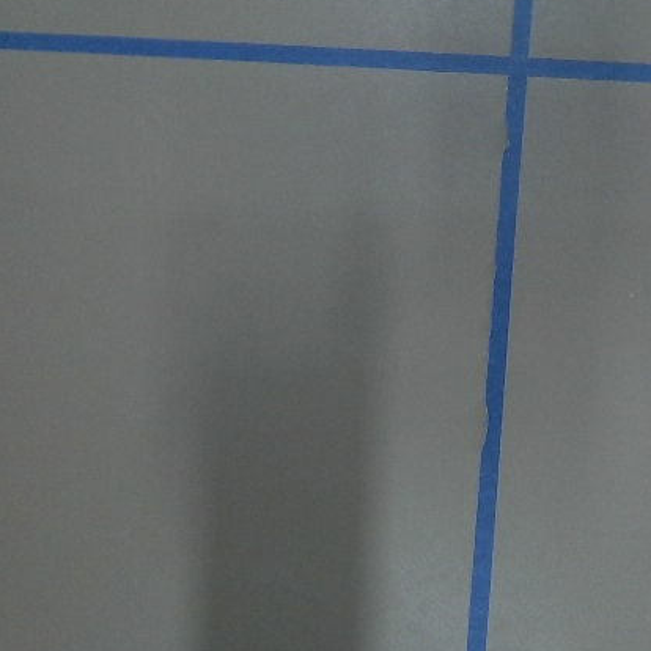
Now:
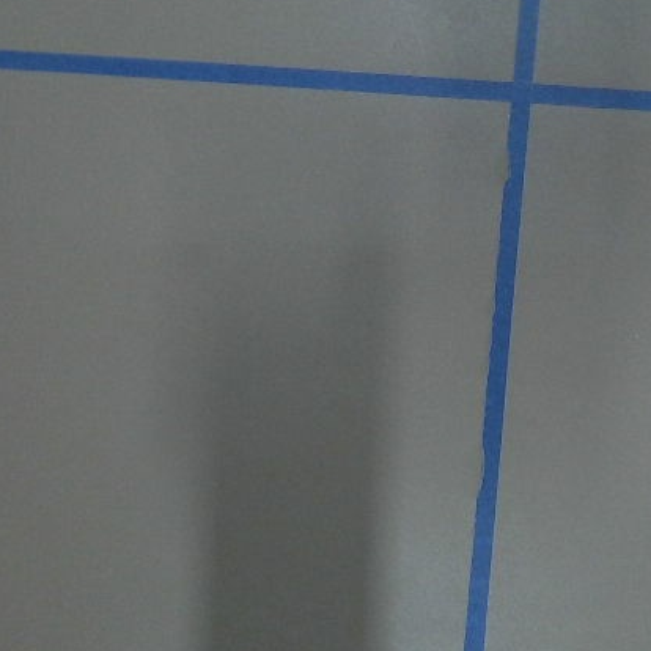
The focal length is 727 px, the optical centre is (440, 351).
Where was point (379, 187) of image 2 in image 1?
[383, 158]
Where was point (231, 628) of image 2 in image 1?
[243, 585]
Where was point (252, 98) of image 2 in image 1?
[260, 74]
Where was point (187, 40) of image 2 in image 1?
[198, 20]
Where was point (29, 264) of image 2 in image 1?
[45, 236]
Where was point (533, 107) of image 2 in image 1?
[530, 80]
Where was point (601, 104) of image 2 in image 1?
[594, 76]
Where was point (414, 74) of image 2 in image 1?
[415, 50]
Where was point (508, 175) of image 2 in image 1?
[506, 145]
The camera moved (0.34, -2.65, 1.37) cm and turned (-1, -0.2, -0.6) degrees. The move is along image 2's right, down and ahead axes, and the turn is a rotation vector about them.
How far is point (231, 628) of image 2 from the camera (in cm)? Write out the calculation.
Match in image 1: (243, 585)
Lens distortion: small
Without the rotation = (243, 585) rotated by (1, 0.2, 0.6) degrees = (244, 569)
Parallax in y = 569 - 628 = -59 px
Pixels from centre = 569 - 351 = 218 px
Depth = (focal length * move down - pixels from centre * move ahead) / parallax = (727 * (-2.65) - 218 * 1.37) / (-59) = (-1926.55 - 298.66) / (-59) = -2225.21 / (-59) = 37.7 cm
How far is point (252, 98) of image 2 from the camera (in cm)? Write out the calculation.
Match in image 1: (260, 74)
Lens distortion: small
Without the rotation = (260, 74) rotated by (1, 0.2, 0.6) degrees = (264, 58)
Parallax in y = 58 - 98 = -40 px
Pixels from centre = 58 - 351 = -293 px
Depth = (focal length * move down - pixels from centre * move ahead) / parallax = (727 * (-2.65) - (-293) * 1.37) / (-40) = (-1926.55 - (-401.41)) / (-40) = -1525.14 / (-40) = 38.1 cm
